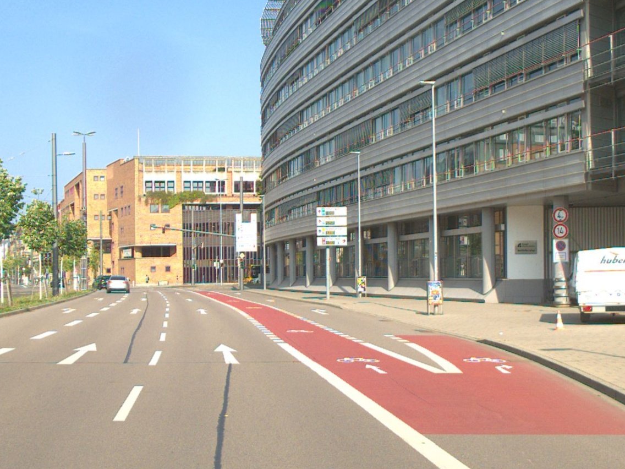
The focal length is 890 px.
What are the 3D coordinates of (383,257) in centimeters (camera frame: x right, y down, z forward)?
(449, 140, 5664)

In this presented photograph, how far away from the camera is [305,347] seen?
19.8 m

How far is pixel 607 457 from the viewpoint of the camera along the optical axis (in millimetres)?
7627

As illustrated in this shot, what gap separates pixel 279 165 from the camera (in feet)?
258

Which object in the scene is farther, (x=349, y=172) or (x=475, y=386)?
(x=349, y=172)

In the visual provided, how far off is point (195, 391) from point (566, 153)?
26.3 meters

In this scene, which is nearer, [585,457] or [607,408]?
[585,457]

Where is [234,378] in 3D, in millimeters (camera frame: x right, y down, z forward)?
(-1189, 2086, 13413)

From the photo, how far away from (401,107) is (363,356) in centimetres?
3446

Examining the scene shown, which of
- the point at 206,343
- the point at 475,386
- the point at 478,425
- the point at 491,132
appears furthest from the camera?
the point at 491,132

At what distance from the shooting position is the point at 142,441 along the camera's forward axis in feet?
27.1

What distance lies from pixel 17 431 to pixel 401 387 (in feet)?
18.6

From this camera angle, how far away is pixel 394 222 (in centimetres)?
5352

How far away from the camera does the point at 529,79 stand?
122 ft

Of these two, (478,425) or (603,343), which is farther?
(603,343)

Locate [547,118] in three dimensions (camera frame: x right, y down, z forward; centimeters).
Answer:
(954, -448, 3647)

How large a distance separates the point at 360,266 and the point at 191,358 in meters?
39.5

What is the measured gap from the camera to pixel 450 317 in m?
31.4

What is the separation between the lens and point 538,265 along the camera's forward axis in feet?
136

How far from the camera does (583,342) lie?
1897 cm

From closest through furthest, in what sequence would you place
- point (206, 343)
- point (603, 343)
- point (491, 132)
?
point (603, 343) → point (206, 343) → point (491, 132)

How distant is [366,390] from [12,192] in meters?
29.8

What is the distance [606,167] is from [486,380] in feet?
70.9
